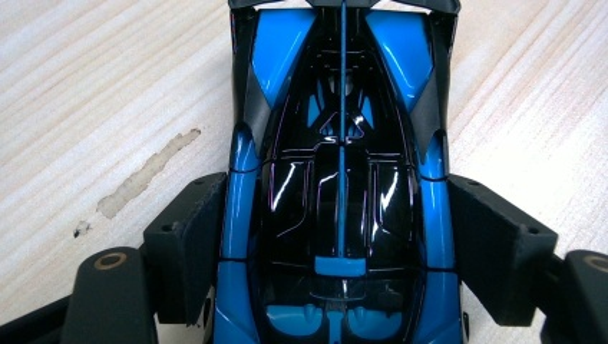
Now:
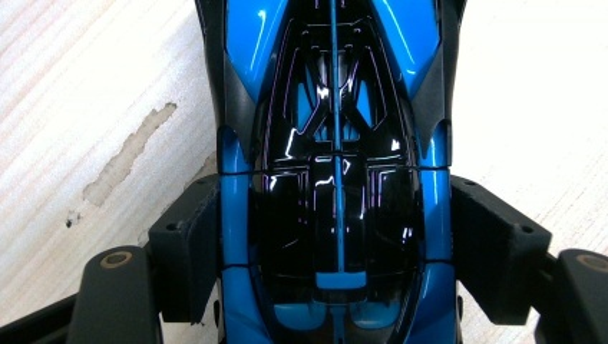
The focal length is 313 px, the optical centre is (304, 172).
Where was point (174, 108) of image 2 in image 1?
[198, 133]
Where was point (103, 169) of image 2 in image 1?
[122, 184]
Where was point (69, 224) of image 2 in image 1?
[77, 234]
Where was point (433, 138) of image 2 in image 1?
[430, 149]
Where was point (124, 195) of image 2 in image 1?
[136, 209]
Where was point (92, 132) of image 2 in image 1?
[120, 150]
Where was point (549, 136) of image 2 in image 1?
[546, 179]
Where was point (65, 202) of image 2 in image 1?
[78, 213]
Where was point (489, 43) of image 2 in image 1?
[481, 97]
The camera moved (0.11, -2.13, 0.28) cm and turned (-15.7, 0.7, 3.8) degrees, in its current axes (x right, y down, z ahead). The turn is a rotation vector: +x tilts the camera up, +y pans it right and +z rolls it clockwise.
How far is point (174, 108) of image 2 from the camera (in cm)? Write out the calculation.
Same point in image 1: (198, 133)
Lens distortion: small
With the camera's turn undone = (198, 133) rotated by (15.7, -0.7, -3.8) degrees = (180, 48)
Parallax in y = 48 - 108 = -60 px
Pixels from centre = 48 - 172 = -124 px
Depth = (focal length * move down - pixels from centre * move ahead) / parallax = (313 * (-2.13) - (-124) * 0.28) / (-60) = (-666.69 - (-34.72)) / (-60) = -631.97 / (-60) = 10.5 cm
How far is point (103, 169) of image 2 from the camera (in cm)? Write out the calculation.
Same point in image 1: (122, 184)
Lens distortion: small
With the camera's turn undone = (122, 184) rotated by (15.7, -0.7, -3.8) degrees = (111, 109)
Parallax in y = 109 - 169 = -60 px
Pixels from centre = 109 - 172 = -63 px
Depth = (focal length * move down - pixels from centre * move ahead) / parallax = (313 * (-2.13) - (-63) * 0.28) / (-60) = (-666.69 - (-17.64)) / (-60) = -649.05 / (-60) = 10.8 cm
